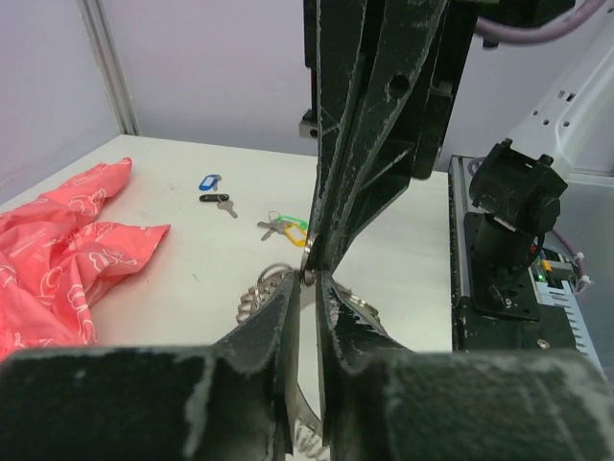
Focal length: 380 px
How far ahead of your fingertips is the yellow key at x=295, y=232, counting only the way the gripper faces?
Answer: approx. 25.8 centimetres
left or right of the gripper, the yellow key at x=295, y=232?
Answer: left
